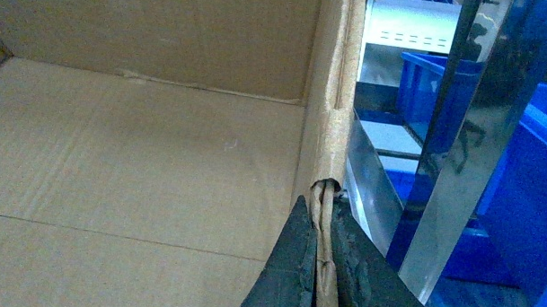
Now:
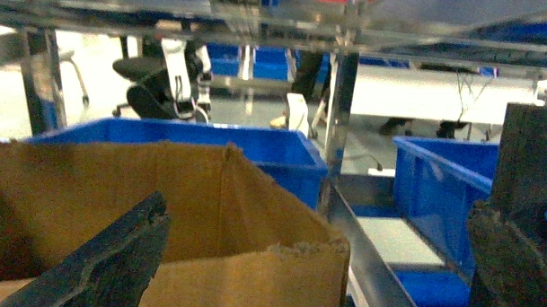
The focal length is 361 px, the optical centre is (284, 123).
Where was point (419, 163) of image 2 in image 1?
[418, 71]
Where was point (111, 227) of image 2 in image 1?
on the gripper
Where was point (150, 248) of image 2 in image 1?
on the gripper
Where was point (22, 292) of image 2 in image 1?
on the gripper
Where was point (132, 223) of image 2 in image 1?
on the gripper
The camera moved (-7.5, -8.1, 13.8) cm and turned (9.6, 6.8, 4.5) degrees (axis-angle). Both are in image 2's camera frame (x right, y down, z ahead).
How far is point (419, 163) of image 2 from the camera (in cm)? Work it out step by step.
Same point in image 1: (418, 71)
Lens distortion: small
Without the rotation = (418, 71) rotated by (-9.6, -6.8, -4.5) degrees = (368, 124)
Disparity in x = 368 − 419 = -51 px
Pixels from centre = 368 − 284 = 84 px
Depth = (focal length × move right − pixels from centre × move ahead) ÷ disparity = (361 × (-7.5) − 84 × 13.8) ÷ (-51) = (-2707.5 − 1159.2) ÷ (-51) = -3866.7 ÷ (-51) = 75.8 cm
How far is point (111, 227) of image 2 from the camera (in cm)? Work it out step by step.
Same point in image 1: it moves with the camera, so can't triangulate
Depth ≈ 7.9 cm
